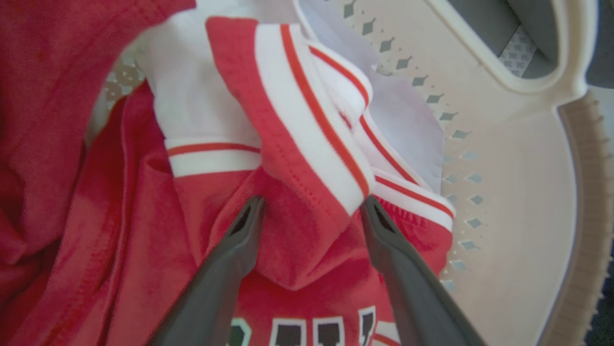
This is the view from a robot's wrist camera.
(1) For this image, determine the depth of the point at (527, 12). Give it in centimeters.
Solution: 22.0
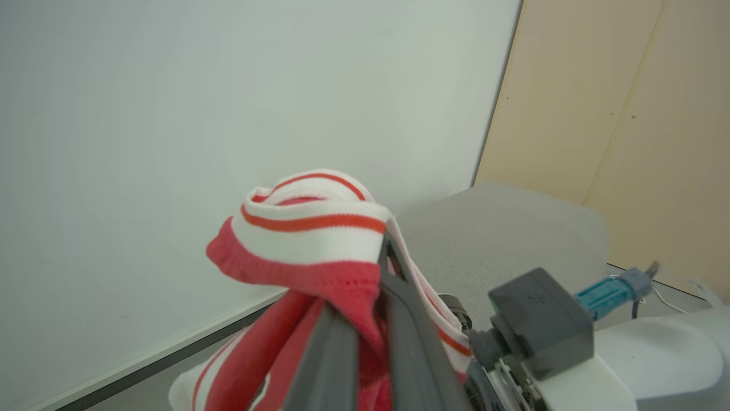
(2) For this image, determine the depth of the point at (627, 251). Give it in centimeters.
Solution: 126.0
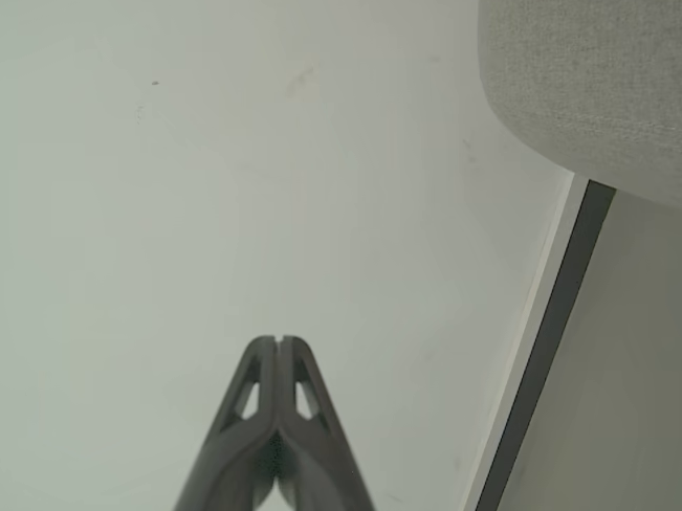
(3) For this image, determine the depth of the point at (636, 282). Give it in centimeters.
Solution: 68.0
